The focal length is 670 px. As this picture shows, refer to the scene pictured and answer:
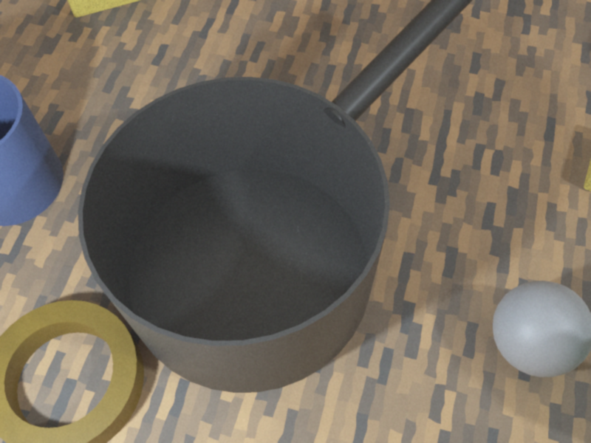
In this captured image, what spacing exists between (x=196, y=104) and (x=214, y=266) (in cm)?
12.8

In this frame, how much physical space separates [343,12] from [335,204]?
22.3cm

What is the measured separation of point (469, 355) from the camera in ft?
1.624

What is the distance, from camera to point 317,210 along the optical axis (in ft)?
1.816

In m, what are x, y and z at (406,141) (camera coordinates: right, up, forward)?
(0.098, 0.070, 0.589)

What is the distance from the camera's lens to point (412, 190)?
565mm

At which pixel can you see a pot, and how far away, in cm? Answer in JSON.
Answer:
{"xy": [247, 219], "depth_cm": 55.1}

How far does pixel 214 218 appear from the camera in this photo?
21.72 inches

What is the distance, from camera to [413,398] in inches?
18.94

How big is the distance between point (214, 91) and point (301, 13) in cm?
22.3

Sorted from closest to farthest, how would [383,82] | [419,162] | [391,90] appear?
[383,82] → [419,162] → [391,90]

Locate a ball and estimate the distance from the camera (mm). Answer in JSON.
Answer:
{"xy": [543, 328], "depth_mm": 438}

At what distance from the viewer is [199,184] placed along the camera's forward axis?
568 millimetres

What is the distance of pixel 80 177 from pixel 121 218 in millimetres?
100

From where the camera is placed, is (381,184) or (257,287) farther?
(257,287)

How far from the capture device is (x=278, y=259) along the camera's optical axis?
0.532 m

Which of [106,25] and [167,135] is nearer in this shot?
[167,135]

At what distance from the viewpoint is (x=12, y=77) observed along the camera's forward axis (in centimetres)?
63.6

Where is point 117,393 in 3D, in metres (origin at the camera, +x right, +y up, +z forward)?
(-0.123, -0.119, 0.464)
